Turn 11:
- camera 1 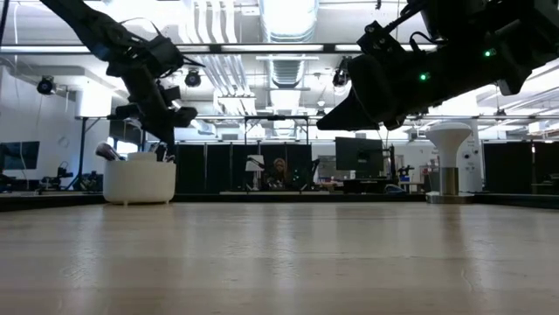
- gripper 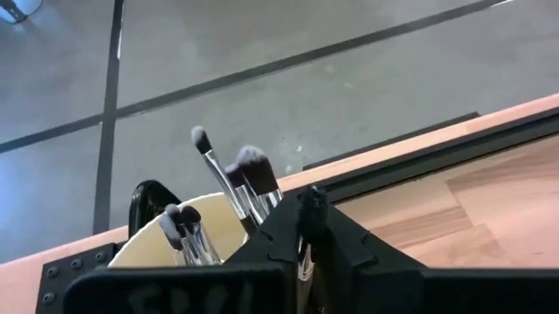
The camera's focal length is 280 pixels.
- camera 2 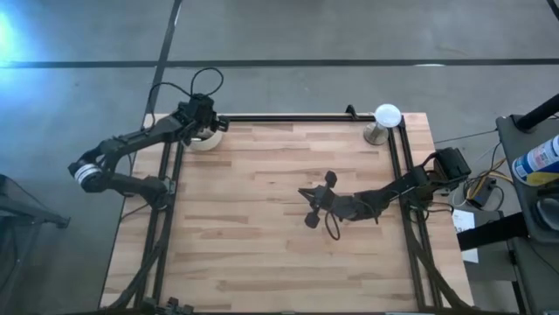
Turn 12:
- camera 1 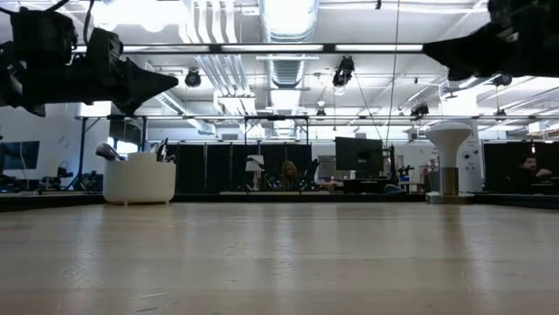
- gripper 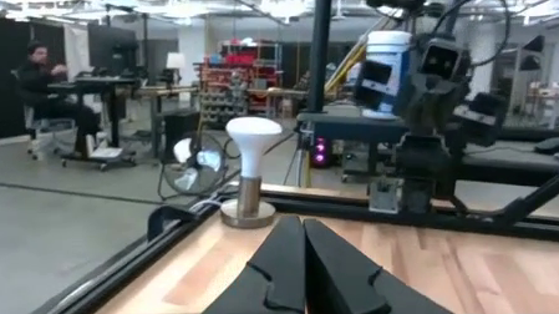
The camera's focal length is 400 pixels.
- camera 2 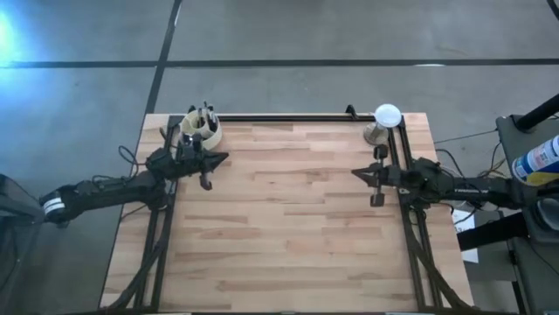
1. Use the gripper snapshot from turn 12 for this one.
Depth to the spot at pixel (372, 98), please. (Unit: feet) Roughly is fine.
2 feet
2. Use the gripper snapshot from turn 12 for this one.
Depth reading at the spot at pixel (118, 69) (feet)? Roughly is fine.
14 feet
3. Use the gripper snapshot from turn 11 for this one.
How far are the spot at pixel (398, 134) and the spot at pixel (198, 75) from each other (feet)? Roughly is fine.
4 feet
